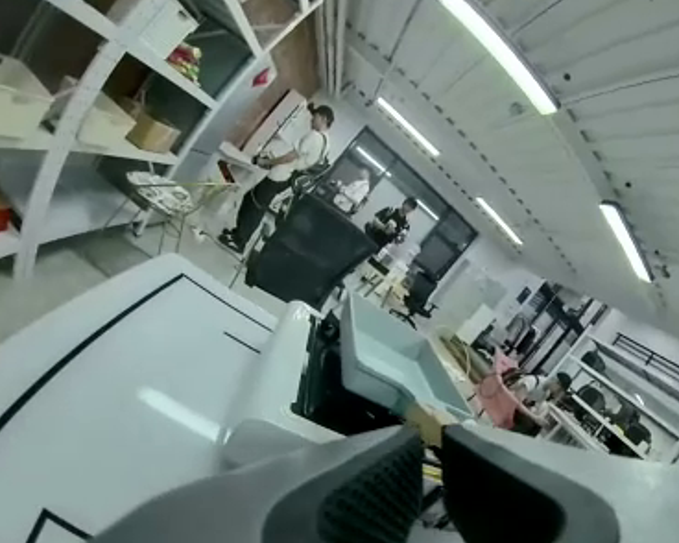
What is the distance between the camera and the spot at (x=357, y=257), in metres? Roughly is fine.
approximately 1.57 metres

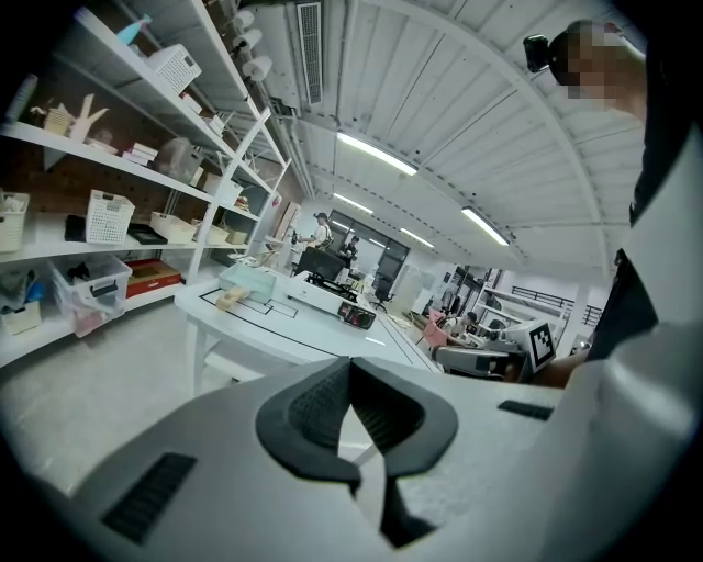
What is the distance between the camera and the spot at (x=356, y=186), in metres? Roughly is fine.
approximately 4.13 metres

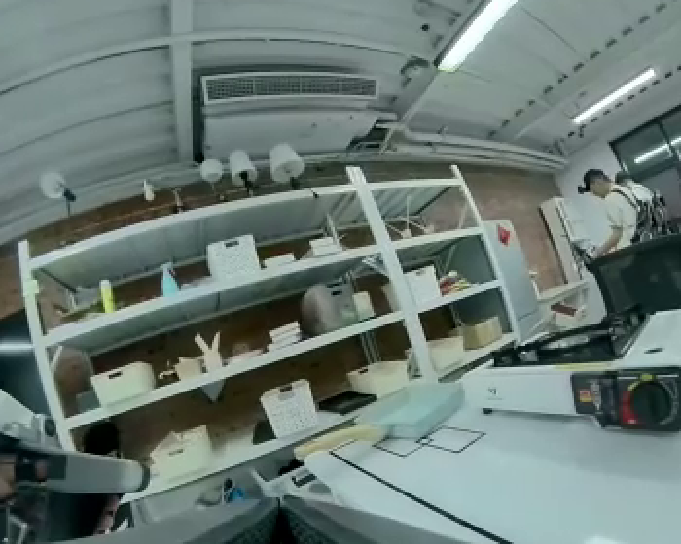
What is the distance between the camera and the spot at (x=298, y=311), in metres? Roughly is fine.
approximately 2.19 metres

